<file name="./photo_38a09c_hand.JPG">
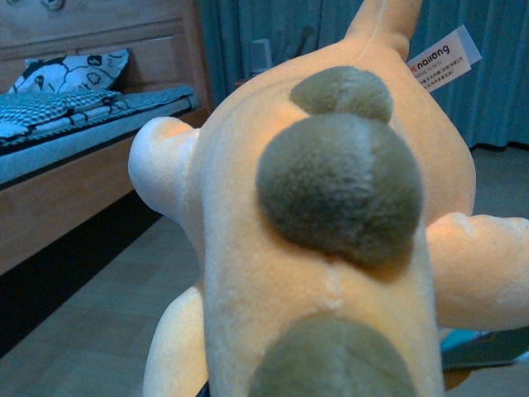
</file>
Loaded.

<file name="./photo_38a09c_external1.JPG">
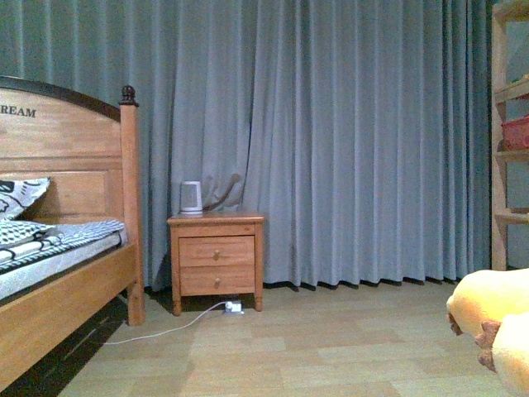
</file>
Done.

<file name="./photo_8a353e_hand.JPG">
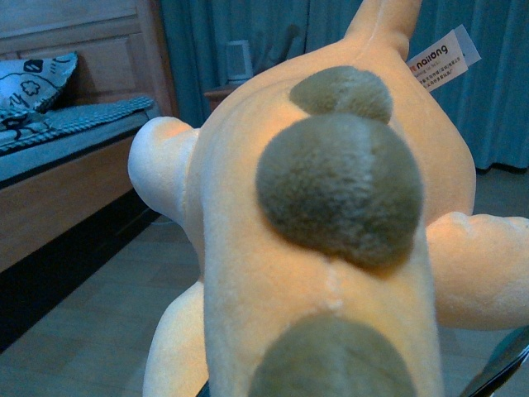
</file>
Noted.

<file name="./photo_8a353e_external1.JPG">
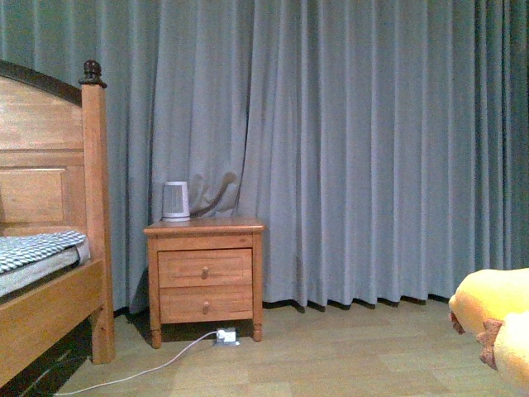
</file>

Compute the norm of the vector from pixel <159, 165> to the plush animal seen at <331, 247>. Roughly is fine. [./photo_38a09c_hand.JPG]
90 mm

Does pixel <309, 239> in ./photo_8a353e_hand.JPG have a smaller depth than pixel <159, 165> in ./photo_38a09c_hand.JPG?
yep

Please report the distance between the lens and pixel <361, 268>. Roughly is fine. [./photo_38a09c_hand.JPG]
66 mm

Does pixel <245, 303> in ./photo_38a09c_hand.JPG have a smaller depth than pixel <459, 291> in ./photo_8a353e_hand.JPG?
yep

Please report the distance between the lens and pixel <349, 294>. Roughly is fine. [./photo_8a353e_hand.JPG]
67 mm

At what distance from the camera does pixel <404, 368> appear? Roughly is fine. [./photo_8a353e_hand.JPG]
66 mm

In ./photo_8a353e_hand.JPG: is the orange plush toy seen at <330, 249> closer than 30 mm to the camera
nope

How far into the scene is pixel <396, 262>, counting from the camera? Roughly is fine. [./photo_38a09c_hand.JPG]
70 mm

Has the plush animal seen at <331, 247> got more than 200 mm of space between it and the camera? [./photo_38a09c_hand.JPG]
nope

